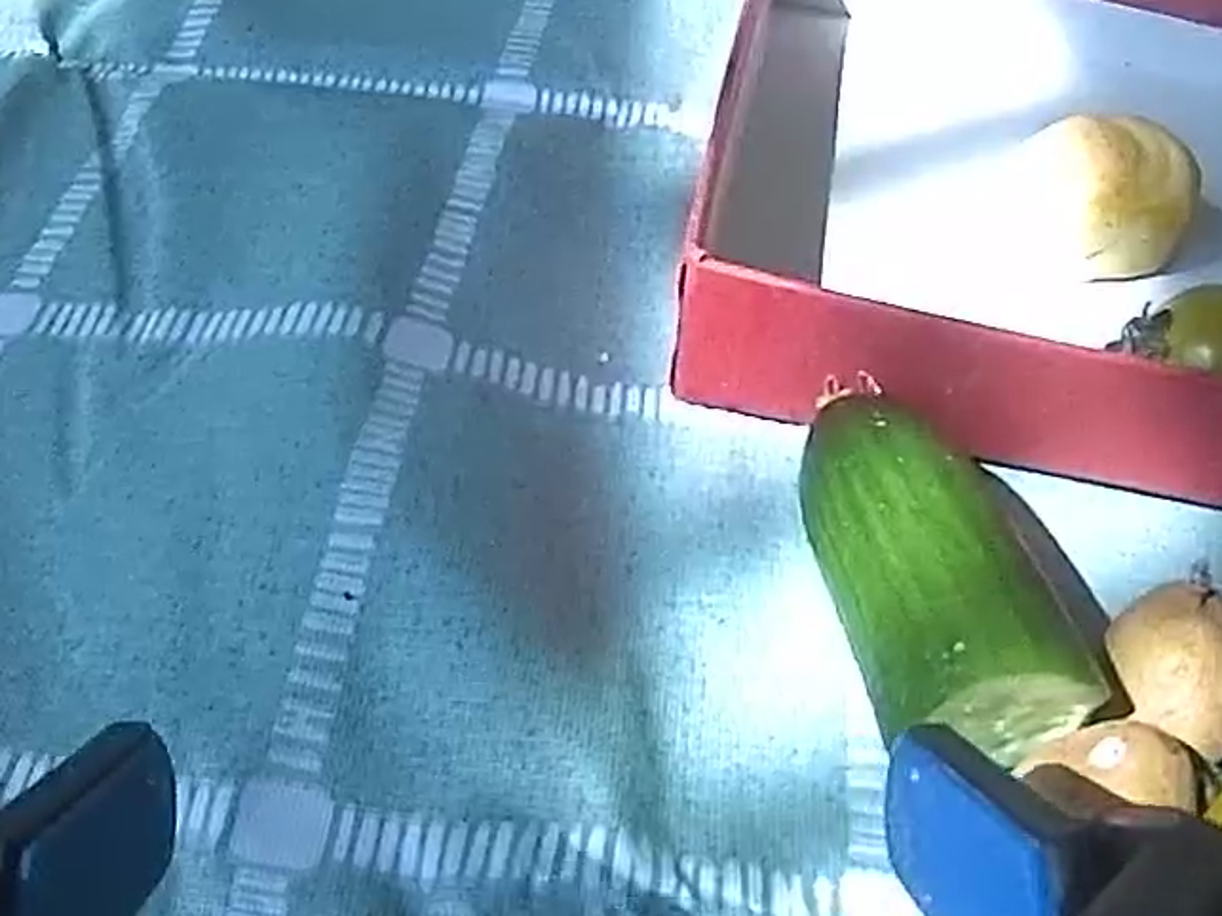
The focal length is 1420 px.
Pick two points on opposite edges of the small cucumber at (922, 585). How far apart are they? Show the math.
Physical span ≈ 3.0 cm
Endpoints: (847, 632), (1010, 532)
Span in the image = √((1010 − 847)² + (632 − 532)²) = 191 px
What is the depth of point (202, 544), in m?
0.234
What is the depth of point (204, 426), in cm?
25.5
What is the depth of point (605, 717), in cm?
21.3
